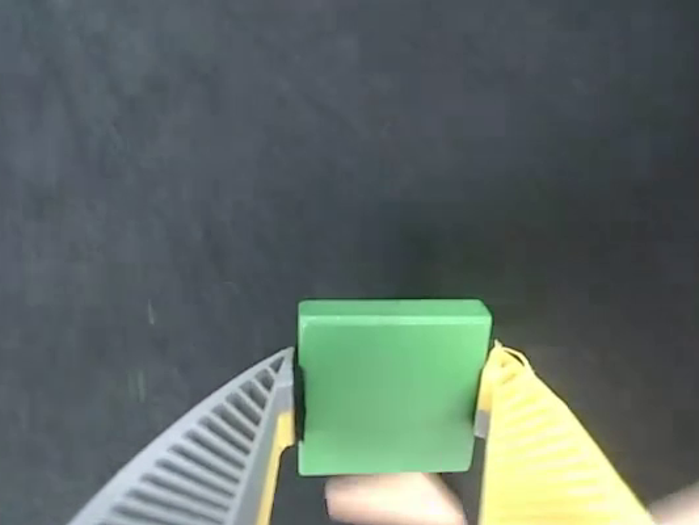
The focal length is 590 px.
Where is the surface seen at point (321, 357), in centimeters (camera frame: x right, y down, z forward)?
(-0.6, 2.0, 12.2)

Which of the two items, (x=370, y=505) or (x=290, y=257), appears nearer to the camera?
(x=290, y=257)

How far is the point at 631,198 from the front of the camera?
0.139m

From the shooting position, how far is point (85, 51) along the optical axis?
12.2 cm

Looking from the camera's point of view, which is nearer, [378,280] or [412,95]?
[412,95]

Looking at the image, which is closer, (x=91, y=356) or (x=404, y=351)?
(x=404, y=351)

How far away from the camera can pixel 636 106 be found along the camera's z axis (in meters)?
0.128

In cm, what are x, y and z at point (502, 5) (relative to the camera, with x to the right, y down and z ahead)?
(3.0, -4.9, 11.7)

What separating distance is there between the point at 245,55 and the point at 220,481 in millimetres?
82

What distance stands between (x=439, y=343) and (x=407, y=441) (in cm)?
2.7

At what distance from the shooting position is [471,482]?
0.195 m

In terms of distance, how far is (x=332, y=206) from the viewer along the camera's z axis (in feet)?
0.462

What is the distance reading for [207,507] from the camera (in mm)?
84

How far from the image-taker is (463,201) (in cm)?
14.0

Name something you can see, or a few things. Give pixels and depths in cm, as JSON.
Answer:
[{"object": "green square", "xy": [391, 386], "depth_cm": 12.5}]

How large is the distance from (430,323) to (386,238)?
0.033 meters

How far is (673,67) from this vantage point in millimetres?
123
